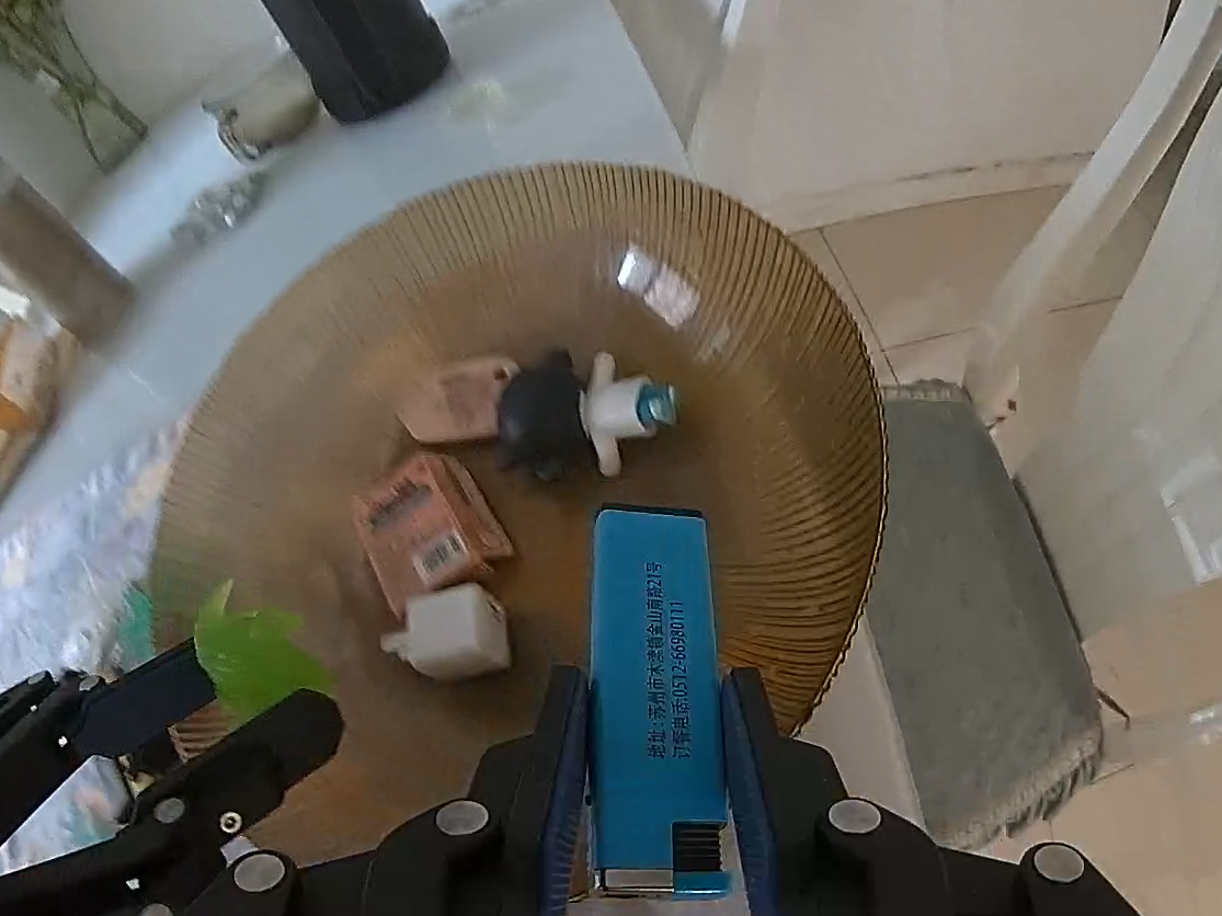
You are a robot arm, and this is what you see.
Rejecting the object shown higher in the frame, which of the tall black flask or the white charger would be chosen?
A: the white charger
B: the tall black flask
A: the white charger
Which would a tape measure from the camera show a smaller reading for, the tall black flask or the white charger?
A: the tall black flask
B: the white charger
B: the white charger
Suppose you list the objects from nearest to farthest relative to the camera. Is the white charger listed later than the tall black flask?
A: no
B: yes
A: no
